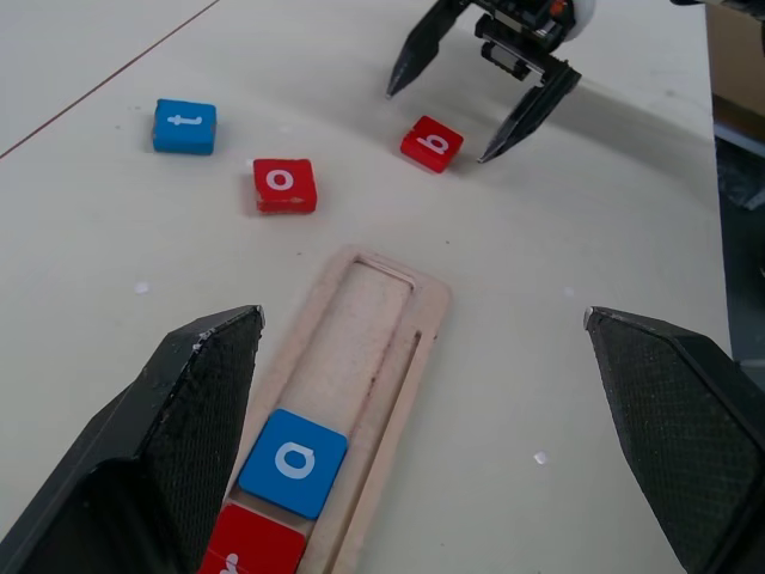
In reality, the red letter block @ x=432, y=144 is 0.029 meters wide.
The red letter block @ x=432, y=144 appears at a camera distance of 0.276 meters.
